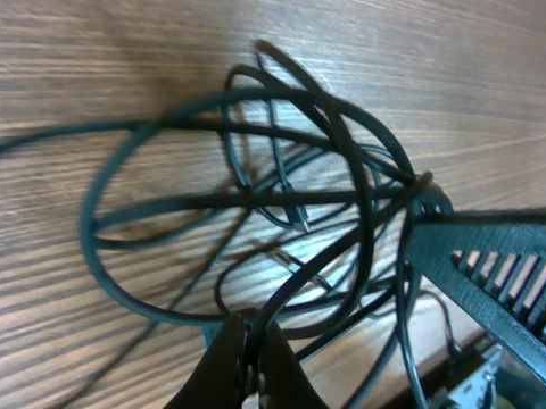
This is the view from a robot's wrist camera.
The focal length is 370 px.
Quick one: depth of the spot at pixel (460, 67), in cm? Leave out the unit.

26.8

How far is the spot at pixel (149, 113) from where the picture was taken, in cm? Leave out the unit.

14.5

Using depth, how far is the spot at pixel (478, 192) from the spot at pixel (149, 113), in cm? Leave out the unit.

29.9

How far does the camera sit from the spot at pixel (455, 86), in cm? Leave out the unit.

27.0

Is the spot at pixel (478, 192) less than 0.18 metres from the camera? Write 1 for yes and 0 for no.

0

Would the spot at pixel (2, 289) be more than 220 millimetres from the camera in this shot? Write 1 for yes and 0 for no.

0

